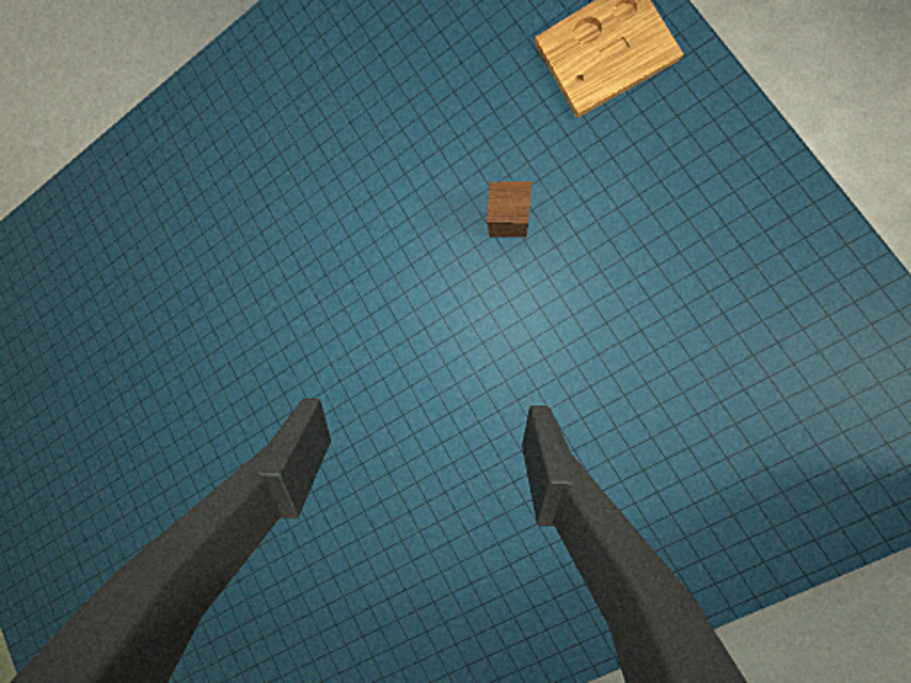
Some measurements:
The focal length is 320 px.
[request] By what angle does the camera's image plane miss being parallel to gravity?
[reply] 80°
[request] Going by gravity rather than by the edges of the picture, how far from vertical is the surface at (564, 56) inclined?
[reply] 90°
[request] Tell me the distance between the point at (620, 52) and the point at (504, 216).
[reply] 0.25 m
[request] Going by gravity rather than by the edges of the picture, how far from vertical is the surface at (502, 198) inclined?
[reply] 90°
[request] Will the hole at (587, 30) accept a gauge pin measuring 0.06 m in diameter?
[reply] nope
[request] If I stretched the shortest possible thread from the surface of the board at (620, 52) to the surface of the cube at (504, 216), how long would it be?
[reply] 0.11 m
